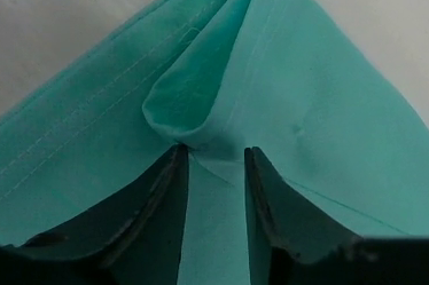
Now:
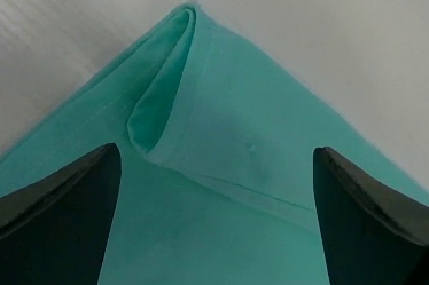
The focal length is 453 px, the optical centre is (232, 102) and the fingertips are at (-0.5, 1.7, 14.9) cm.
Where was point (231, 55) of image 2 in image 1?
[292, 17]
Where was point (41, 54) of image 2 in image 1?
[38, 2]
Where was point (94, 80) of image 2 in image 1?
[104, 42]
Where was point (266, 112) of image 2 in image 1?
[324, 91]
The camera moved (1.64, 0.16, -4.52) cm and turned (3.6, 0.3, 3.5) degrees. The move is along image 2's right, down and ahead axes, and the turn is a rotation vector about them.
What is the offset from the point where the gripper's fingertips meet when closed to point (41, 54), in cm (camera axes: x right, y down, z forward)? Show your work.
In image 1: (38, 2)
Lens distortion: small
With the camera's turn undone = (38, 2) rotated by (-3.6, -0.3, -3.5) degrees = (32, 43)
Disparity in y = 43 − 54 = -11 px
Pixels from centre = 43 − 102 = -59 px
Depth = (focal length × move down − pixels from centre × move ahead) / disparity = (453 × 0.16 − (-59) × (-4.52)) / (-11) = (72.48 − 266.68) / (-11) = -194.2 / (-11) = 17.7 cm
Right of the camera = (x − centre x) × depth / focal length = (41 − 232) × 17.7 / 453 = -7.5 cm
Down from the camera = (y − centre y) × depth / focal length = (54 − 102) × 17.7 / 453 = -1.9 cm
Offset = (right, down, depth) − fingertips = (-7.5, -1.9, 17.7) − (-0.5, 1.7, 14.9) = (-7.0, -3.6, 2.8) cm
Between the fingers? no
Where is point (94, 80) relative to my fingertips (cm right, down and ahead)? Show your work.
In image 1: (104, 42)
Lens distortion: small
With the camera's turn undone = (104, 42) rotated by (-3.6, -0.3, -3.5) degrees = (100, 79)
Disparity in x = 100 − 94 = 6 px, too small to triangulate
Depth by eye ≈ 19.0 cm
Right of the camera = (x − centre x) × depth / focal length = (94 − 232) × 19.0 / 453 = -5.8 cm
Down from the camera = (y − centre y) × depth / focal length = (80 − 102) × 19.0 / 453 = -0.9 cm
Offset = (right, down, depth) − fingertips = (-5.8, -0.9, 19.0) − (-0.5, 1.7, 14.9) = (-5.3, -2.6, 4.1) cm
Between the fingers? no
